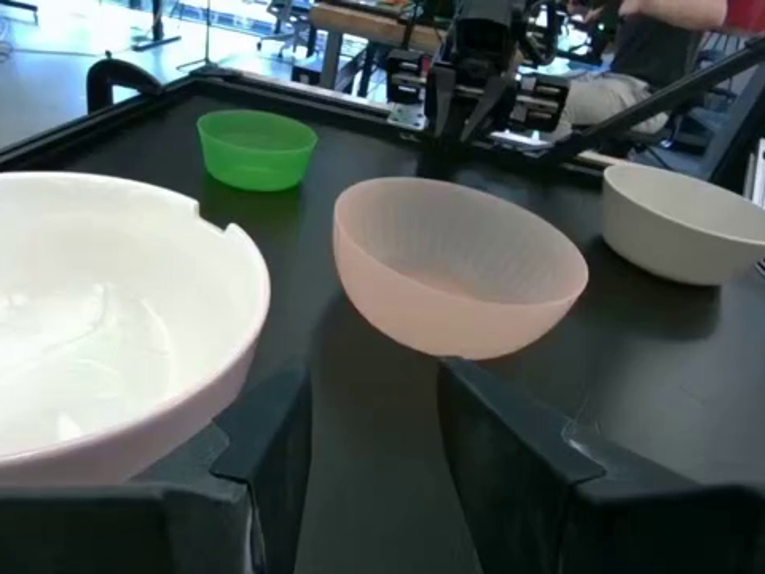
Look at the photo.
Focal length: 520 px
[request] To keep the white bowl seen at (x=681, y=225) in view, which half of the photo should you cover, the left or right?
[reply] left
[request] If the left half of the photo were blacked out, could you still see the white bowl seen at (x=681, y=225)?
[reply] yes
